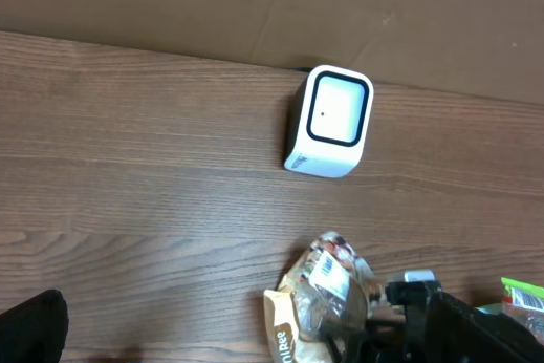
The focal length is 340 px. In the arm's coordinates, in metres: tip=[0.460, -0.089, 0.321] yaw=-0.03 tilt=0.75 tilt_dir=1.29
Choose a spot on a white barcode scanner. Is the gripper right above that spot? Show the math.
White barcode scanner: at (334, 94)
Spot straight below the gripper: (175, 288)
Offset right in the picture ≈ 0.173 m
Offset up in the picture ≈ 0.230 m
Picture right, in the arm's axes = (cos(yaw), sin(yaw)) = (cos(-0.03), sin(-0.03)) = (1.000, -0.030)
Picture up, in the arm's axes = (-sin(yaw), cos(yaw)) = (0.030, 1.000)
Move = offset right × picture right + offset up × picture up = 0.173 × (1.000, -0.030) + 0.230 × (0.030, 1.000) = (0.180, 0.225) m
New position = tip + move = (0.460, -0.089) + (0.180, 0.225) = (0.640, 0.136) m
Distance to move = √(0.180² + 0.225²) = 0.288 m
Lined up (within 0.02 m)? 0.288 ≥ 0.02, so no
